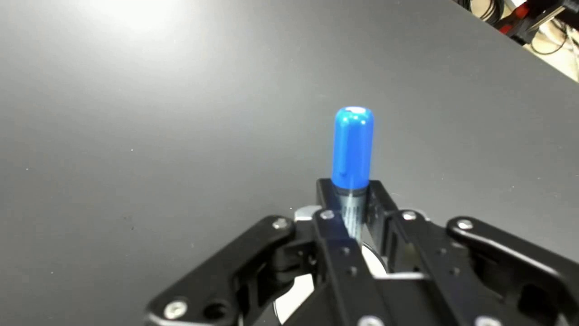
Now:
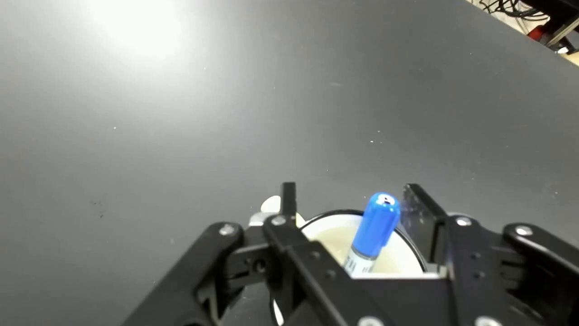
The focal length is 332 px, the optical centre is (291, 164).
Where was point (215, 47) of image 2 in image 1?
[212, 65]
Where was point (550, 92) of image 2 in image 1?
[519, 92]
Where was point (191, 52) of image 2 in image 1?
[190, 71]
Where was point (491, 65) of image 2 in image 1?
[466, 69]
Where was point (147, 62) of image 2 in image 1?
[152, 84]
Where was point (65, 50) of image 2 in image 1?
[75, 76]
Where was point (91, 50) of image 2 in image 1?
[99, 75]
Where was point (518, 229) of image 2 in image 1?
on the gripper
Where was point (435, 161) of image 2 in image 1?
[411, 164]
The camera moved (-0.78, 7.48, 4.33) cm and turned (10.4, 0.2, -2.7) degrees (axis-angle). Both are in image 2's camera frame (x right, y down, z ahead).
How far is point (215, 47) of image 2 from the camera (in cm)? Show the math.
Match in image 1: (212, 65)
Lens distortion: small
Corrected for the turn = (212, 65) rotated by (-10.4, -0.2, 2.7) degrees = (217, 124)
Shift in y = 124 - 47 = 77 px
Pixels from centre = 124 - 164 = -40 px
Depth = (focal length · move down - pixels from centre · move ahead) / shift = (332 · 7.48 - (-40) · 4.33) / 77 = (2483.36 - (-173.2)) / 77 = 2656.56 / 77 = 34.5 cm
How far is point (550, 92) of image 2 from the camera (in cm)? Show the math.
Match in image 1: (519, 92)
Lens distortion: small
Corrected for the turn = (519, 92) rotated by (-10.4, -0.2, 2.7) degrees = (515, 164)
Shift in y = 164 - 92 = 72 px
Pixels from centre = 164 - 164 = 0 px
Depth = (focal length · move down - pixels from centre · move ahead) / shift = (332 · 7.48 - 0 · 4.33) / 72 = (2483.36 - 0) / 72 = 2483.36 / 72 = 34.5 cm
